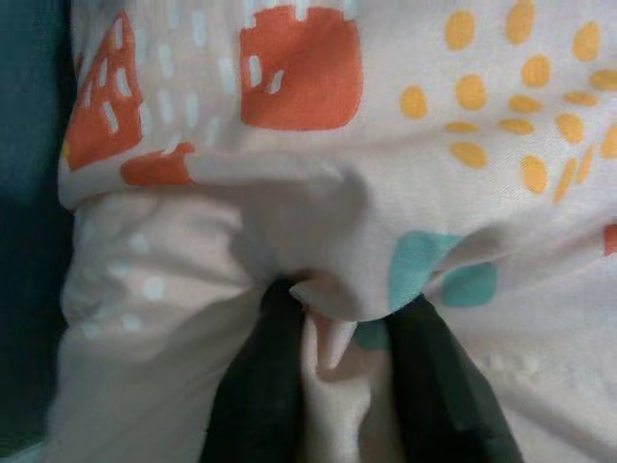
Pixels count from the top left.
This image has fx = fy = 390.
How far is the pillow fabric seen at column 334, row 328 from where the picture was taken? 76 mm
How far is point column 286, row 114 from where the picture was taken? 84 mm
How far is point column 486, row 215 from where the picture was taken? 66 mm
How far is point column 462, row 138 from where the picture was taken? 72 mm
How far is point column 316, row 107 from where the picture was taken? 81 mm
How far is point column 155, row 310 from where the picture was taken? 100 mm
